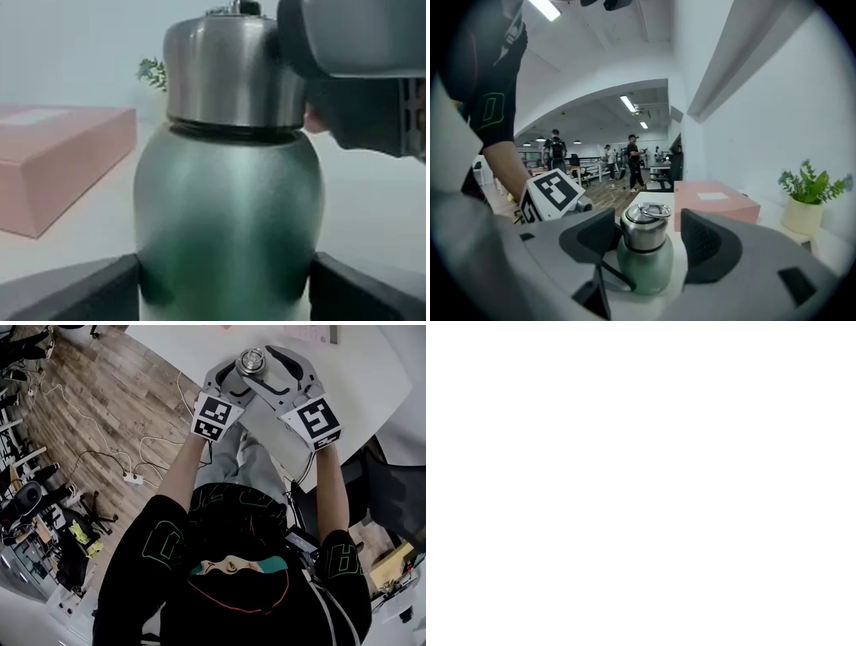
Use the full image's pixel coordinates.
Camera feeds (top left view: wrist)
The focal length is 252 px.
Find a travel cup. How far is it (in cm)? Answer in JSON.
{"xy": [228, 227], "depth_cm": 6.2}
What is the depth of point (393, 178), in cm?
29.7
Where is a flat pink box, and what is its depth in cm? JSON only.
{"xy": [5, 155], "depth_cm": 14.4}
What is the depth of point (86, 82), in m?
0.529
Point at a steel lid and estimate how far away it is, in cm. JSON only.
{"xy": [225, 69], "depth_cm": 6.2}
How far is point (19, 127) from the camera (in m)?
0.211
